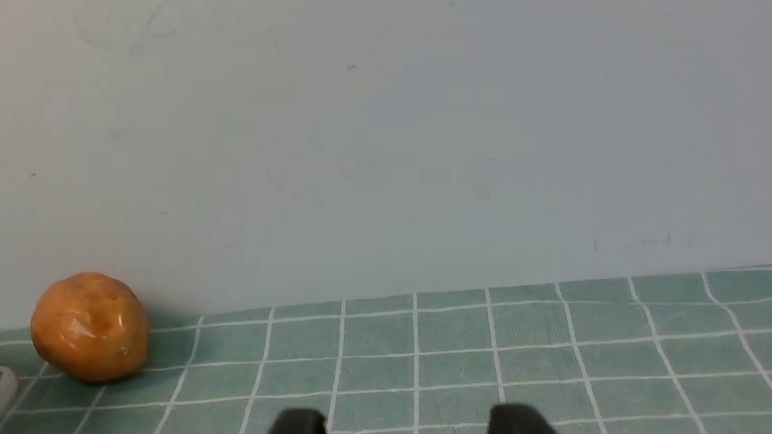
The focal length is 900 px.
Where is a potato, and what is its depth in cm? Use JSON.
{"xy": [91, 328], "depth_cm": 52.9}
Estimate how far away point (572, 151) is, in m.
0.570
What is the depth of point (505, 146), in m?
0.570
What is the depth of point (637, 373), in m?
0.502
